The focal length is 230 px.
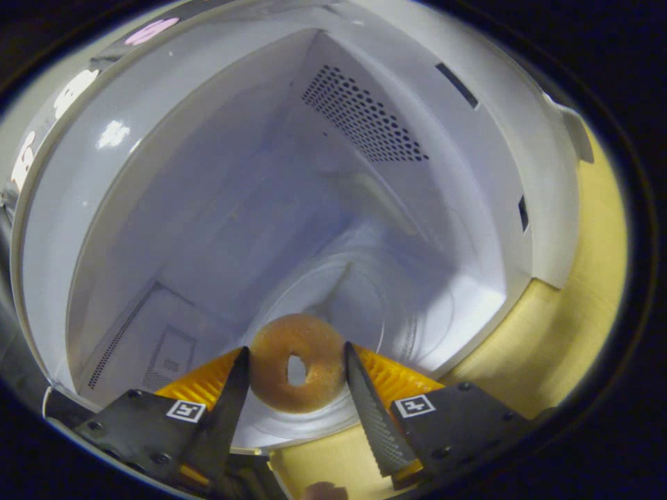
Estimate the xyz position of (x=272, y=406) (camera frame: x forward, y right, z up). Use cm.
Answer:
(9.9, -3.1, -10.7)

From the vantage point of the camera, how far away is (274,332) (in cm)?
12.8

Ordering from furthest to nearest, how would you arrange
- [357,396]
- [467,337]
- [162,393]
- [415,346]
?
[415,346]
[467,337]
[357,396]
[162,393]

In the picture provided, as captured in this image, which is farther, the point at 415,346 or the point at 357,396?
the point at 415,346

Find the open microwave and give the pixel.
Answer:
(267,208)

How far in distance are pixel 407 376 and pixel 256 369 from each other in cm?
8.8

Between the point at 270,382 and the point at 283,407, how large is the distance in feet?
0.065

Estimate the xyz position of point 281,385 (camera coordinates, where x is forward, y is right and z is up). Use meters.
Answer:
(0.106, -0.027, -0.092)

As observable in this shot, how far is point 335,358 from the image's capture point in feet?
0.402

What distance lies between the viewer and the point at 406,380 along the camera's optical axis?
0.283ft

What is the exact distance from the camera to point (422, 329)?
151 millimetres

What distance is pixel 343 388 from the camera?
0.388 ft

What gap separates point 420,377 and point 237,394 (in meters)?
0.095

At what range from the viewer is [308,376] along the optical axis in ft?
0.370

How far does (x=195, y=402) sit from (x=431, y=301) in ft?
0.559

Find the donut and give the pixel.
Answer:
[298, 361]

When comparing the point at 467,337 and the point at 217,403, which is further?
the point at 467,337

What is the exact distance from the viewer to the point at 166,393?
5.5 centimetres

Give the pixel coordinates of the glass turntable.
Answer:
[364,312]

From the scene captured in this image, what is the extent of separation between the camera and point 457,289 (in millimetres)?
150
